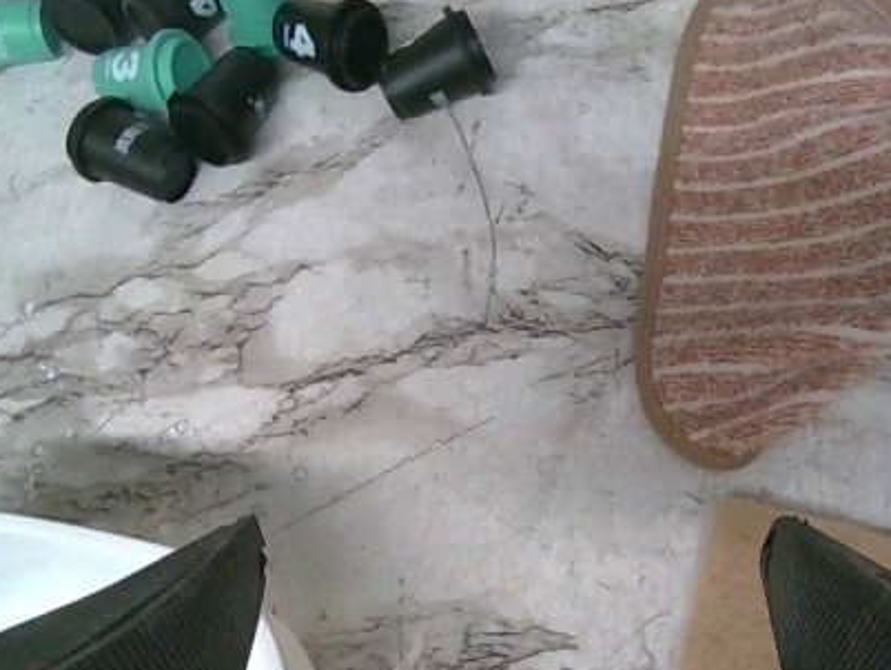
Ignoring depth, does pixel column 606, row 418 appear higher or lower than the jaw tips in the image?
higher
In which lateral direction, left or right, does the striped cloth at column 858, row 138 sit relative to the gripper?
right
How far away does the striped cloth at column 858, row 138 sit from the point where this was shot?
29.1 centimetres
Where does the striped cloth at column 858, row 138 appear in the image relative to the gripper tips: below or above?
above
